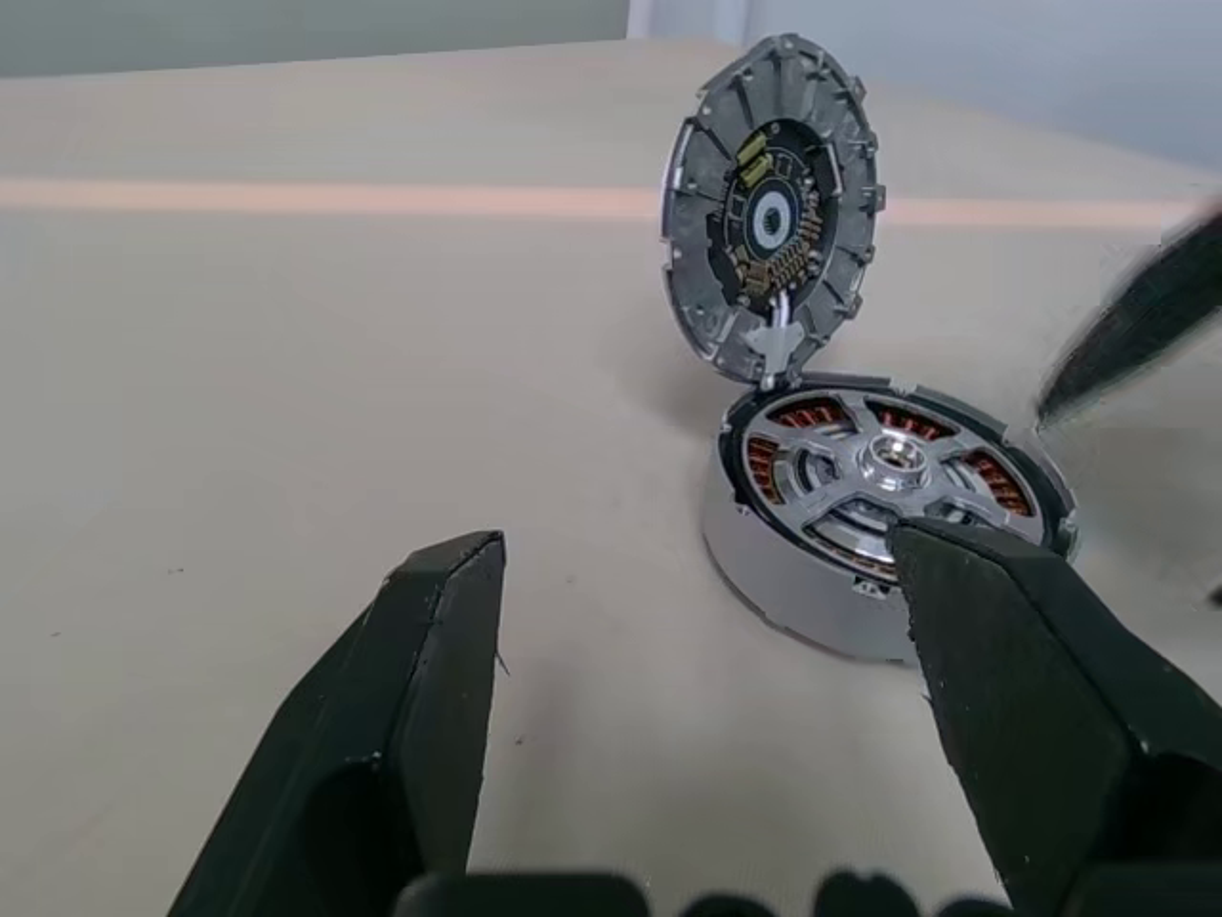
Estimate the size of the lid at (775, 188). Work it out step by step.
Actual span ≈ 8.1 cm
Opposite edges: (729, 374), (812, 44)
Apparent span = sqrt((812 - 729)^2 + (374 - 44)^2) = 340 px
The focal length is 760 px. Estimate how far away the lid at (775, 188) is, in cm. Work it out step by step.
Distance from the camera = focal length * actual span / apparent span = 760 * 8.1 / 340 = 18.1 cm
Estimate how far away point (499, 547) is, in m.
0.102
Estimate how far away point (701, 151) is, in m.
0.175
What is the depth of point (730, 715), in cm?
15.4
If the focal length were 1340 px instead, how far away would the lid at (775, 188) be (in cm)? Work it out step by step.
Distance from the camera = focal length * actual span / apparent span = 1340 * 8.1 / 340 = 31.9 cm
